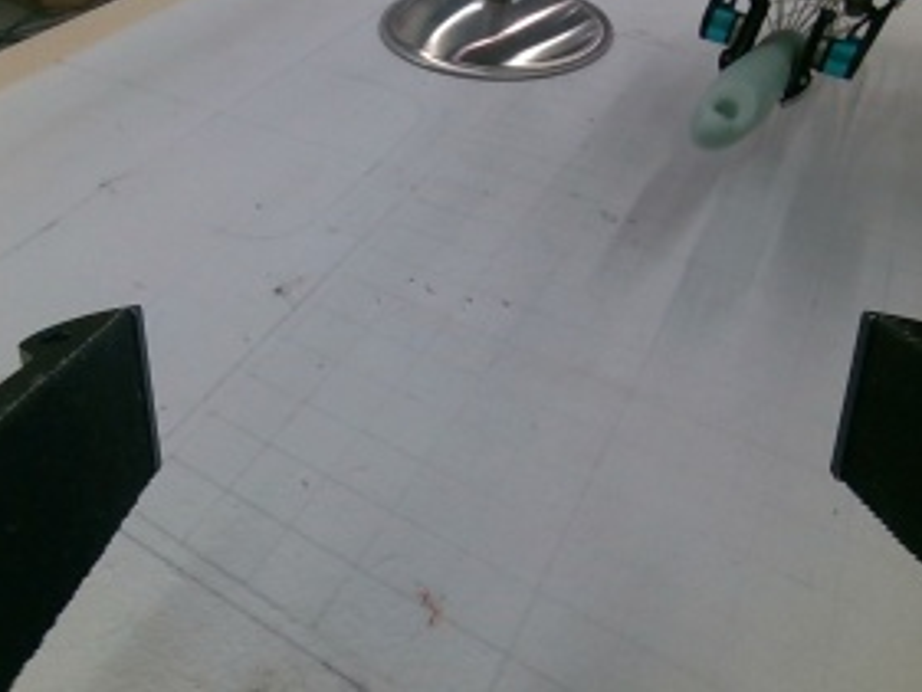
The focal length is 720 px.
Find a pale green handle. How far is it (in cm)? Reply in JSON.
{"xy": [739, 100], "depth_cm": 26.0}
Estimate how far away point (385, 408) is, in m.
0.242
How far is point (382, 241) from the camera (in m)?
0.307
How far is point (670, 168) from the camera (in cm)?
34.8
